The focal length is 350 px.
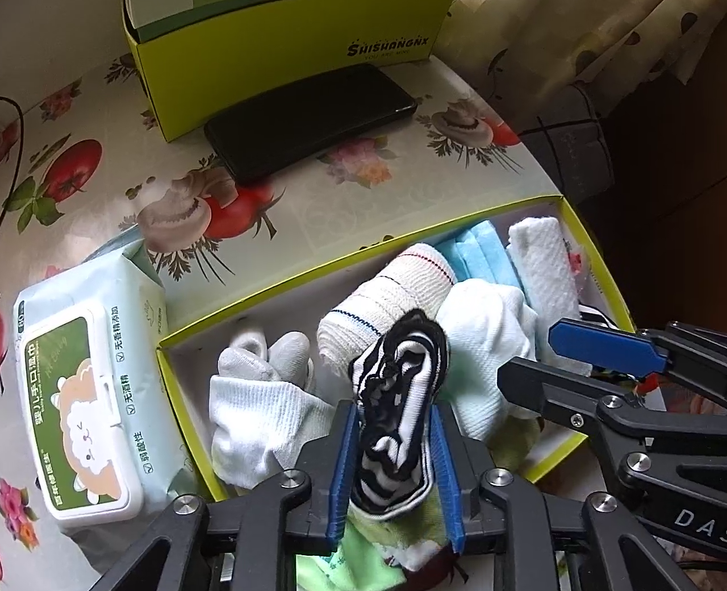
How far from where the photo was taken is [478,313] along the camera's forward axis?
140 mm

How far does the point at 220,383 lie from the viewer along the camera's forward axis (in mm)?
146

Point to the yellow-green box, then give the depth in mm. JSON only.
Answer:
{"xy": [337, 271], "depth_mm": 181}

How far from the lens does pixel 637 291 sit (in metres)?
0.757

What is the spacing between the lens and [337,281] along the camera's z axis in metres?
0.183

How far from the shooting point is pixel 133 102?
0.240 meters

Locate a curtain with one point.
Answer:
(592, 10)

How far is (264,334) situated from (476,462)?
12.5cm

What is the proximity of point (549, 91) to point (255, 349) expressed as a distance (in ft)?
1.394

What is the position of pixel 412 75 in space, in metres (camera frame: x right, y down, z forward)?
(0.043, -0.219, 0.295)

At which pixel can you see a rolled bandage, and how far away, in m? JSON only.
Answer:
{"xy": [388, 294], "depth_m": 0.162}

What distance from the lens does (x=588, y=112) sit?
524 mm

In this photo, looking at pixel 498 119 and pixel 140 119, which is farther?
pixel 498 119

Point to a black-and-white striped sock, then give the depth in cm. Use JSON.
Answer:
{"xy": [399, 396], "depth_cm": 12.1}

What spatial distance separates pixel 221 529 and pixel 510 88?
48.3 centimetres

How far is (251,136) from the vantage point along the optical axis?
9.01 inches

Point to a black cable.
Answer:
[13,180]

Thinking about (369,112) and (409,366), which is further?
(369,112)

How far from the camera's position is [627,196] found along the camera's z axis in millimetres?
673

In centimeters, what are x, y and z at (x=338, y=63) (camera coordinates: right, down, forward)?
(-2.6, -20.7, 26.2)

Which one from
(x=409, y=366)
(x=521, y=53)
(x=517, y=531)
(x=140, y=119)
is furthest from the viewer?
(x=521, y=53)

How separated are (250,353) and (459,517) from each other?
0.388 feet

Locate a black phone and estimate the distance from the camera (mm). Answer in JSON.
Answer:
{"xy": [308, 118], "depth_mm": 241}
